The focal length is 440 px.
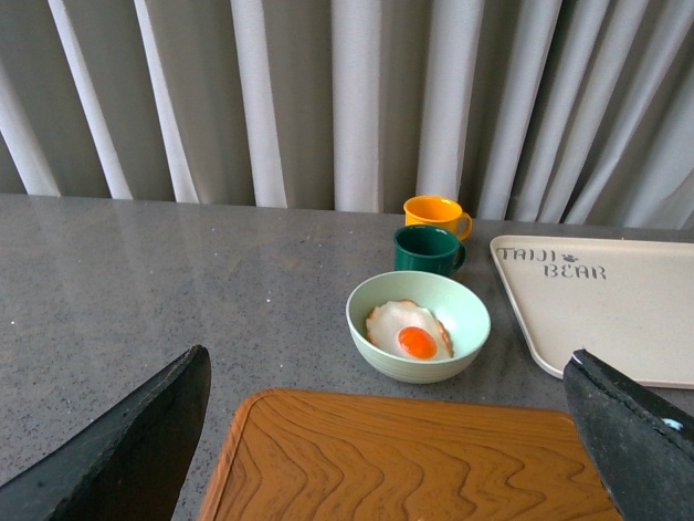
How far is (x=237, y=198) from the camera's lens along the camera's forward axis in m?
0.759

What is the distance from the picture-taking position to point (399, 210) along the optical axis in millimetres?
736

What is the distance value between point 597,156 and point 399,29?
1.115ft

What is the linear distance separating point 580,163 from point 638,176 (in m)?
0.109

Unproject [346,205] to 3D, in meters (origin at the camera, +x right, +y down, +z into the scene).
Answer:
(-0.001, -0.089, 0.719)

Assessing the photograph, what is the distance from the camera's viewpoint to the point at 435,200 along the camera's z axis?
615mm

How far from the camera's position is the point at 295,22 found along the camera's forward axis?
1.914ft

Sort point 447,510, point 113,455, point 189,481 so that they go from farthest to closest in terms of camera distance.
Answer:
point 189,481
point 447,510
point 113,455

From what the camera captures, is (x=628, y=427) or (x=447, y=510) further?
(x=447, y=510)

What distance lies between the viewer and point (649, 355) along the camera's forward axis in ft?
1.438

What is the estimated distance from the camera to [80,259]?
587mm

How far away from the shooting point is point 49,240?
0.630 meters

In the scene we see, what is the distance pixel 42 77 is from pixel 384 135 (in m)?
0.527

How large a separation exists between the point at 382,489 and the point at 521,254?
1.321ft

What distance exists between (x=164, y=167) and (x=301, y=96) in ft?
0.887

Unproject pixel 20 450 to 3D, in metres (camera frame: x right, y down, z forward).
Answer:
(-0.256, 0.149, 0.338)

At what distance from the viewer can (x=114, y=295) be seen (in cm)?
51.6

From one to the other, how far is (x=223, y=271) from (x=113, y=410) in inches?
19.73

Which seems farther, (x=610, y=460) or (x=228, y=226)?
(x=228, y=226)

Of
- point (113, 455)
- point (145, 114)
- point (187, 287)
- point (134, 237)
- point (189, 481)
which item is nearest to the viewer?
point (113, 455)

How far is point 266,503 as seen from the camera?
295 mm

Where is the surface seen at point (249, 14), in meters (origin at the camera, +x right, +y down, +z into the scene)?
(-0.122, -0.306, 0.550)

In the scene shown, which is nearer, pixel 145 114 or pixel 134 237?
pixel 134 237
